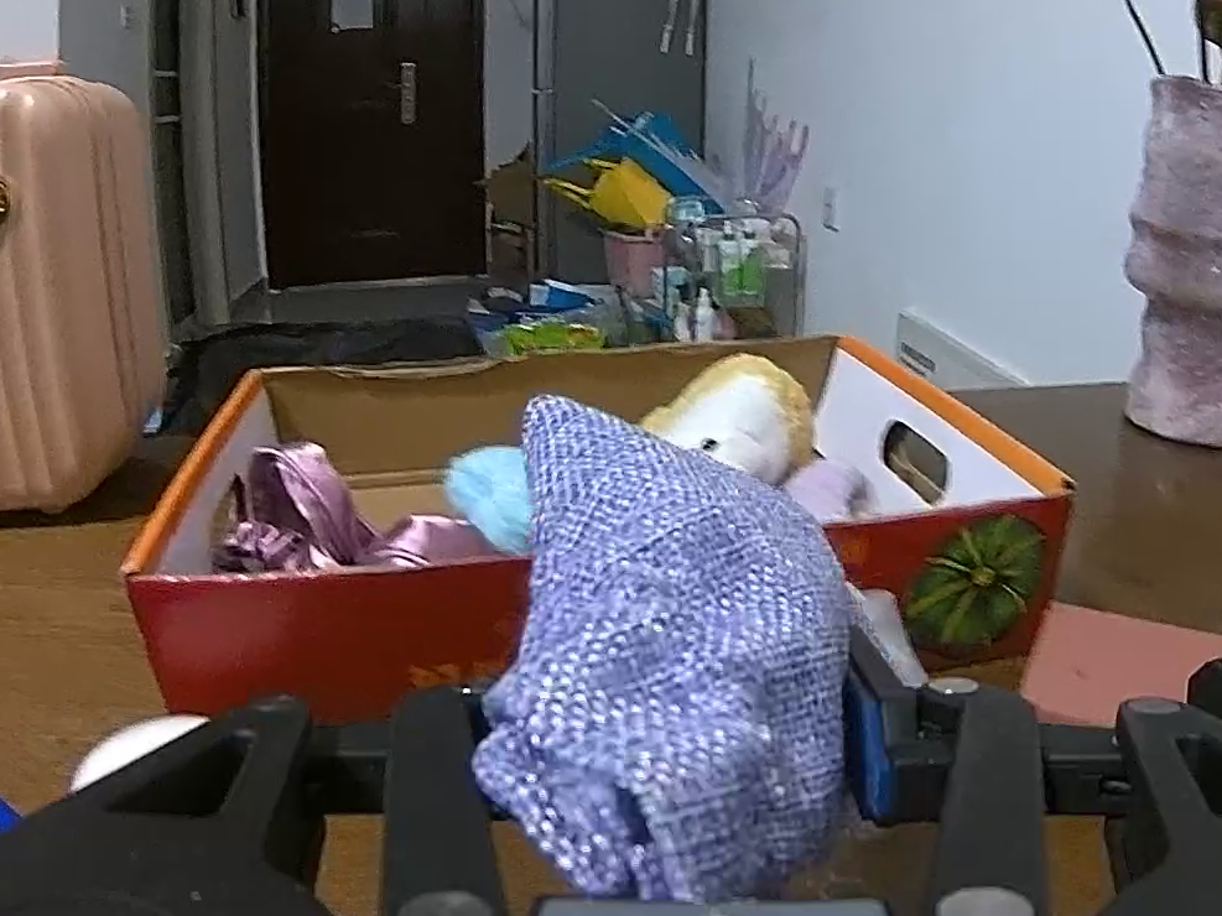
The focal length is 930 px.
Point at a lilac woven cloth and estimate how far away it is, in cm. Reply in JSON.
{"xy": [664, 718], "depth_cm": 9.3}
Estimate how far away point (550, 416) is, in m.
0.15
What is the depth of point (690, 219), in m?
2.25
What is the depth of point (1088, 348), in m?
1.08
